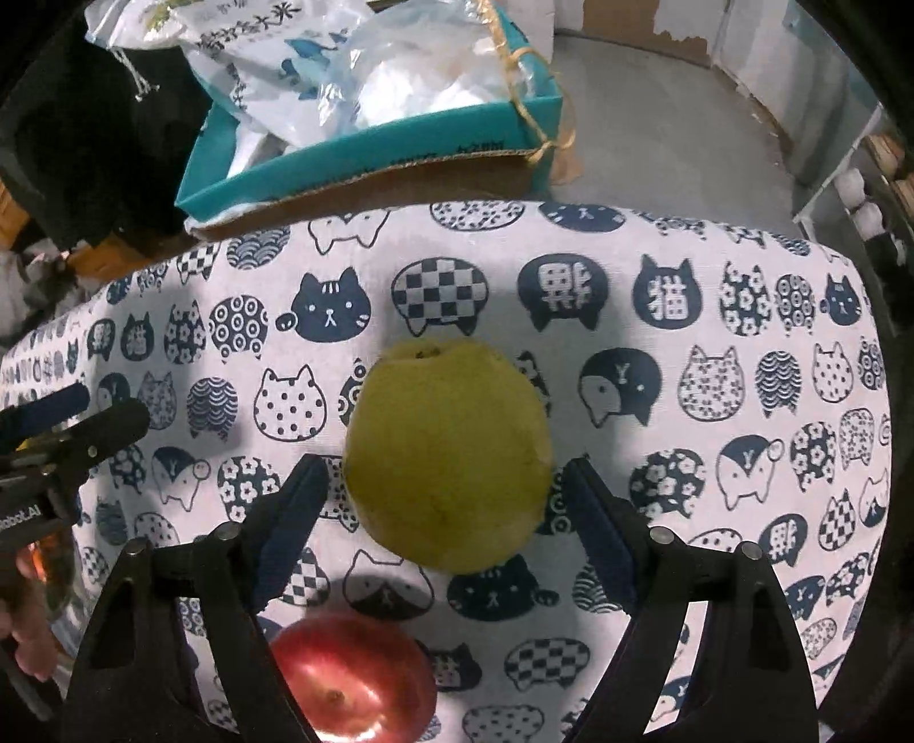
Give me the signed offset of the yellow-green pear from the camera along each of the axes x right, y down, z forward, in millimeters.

(2, 23, 89)

